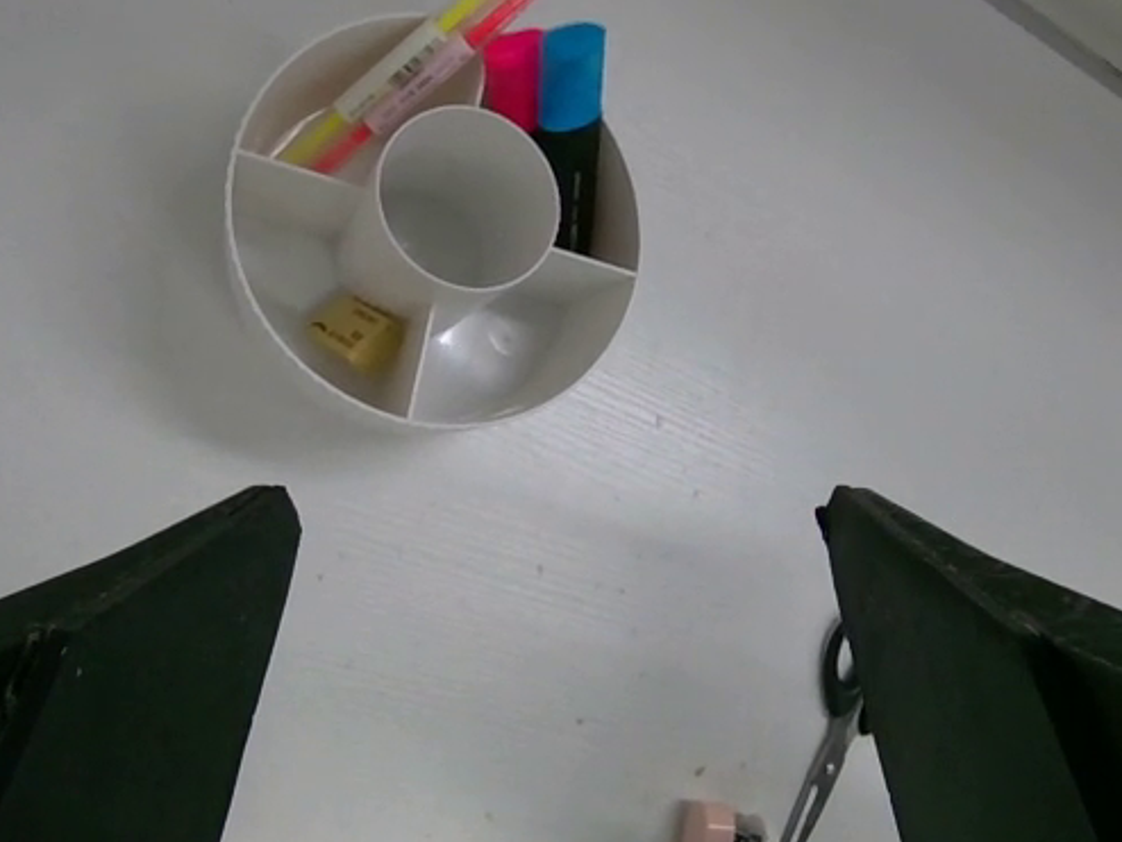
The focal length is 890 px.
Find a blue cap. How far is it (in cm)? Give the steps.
Location: (571, 98)
Edges: (569, 129), (575, 23)
Apparent size = √((575 − 569)² + (129 − 23)²) = 106 px
True size ≈ 3.6 cm
Depth = focal length × true size ÷ apparent size = 890 × 3.6 ÷ 106 = 30.2 cm
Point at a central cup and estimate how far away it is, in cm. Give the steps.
Location: (455, 223)
Edges: (411, 314), (504, 120)
Apparent size = √((504 − 411)² + (314 − 120)²) = 215 px
True size ≈ 7.4 cm
Depth = focal length × true size ÷ apparent size = 890 × 7.4 ÷ 215 = 30.6 cm
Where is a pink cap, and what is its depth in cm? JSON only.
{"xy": [514, 55], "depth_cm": 30.9}
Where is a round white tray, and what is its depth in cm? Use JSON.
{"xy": [484, 371], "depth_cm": 40.5}
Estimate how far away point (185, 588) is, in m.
0.11
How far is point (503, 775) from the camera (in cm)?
39.9
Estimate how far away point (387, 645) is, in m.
0.38
